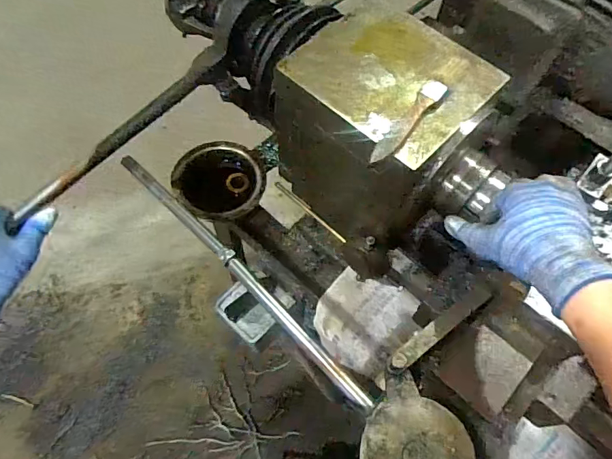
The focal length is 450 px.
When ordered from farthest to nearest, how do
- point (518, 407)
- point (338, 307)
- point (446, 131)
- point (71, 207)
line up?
point (71, 207) > point (338, 307) > point (518, 407) > point (446, 131)

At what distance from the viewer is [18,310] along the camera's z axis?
1238 mm

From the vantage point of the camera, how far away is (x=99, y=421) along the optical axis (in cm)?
124.1

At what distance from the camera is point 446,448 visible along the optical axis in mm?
399

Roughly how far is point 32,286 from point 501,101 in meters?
1.255

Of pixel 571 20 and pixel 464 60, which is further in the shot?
pixel 571 20

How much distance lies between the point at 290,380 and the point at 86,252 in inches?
26.52

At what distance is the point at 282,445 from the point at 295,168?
937mm

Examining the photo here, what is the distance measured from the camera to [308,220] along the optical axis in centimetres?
67.9

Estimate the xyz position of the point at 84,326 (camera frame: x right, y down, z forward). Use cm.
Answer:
(-64.2, 28.2, 131.4)

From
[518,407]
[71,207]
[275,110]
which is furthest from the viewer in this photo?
[71,207]

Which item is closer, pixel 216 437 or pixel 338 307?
pixel 338 307

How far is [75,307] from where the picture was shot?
1344 millimetres

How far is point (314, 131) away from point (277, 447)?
102.4cm

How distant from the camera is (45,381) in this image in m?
1.226

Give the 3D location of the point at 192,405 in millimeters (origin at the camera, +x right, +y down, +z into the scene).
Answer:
(-314, 490, 1256)

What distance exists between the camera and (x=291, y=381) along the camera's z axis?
4.227 feet

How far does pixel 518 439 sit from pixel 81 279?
116.8cm

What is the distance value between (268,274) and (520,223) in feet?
1.374

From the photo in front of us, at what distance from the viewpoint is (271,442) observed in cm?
121.7

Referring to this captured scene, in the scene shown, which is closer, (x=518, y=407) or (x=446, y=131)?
(x=446, y=131)

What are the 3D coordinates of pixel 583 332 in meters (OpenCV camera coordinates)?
(0.202, 0.075, 0.323)

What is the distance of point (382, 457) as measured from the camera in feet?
1.294
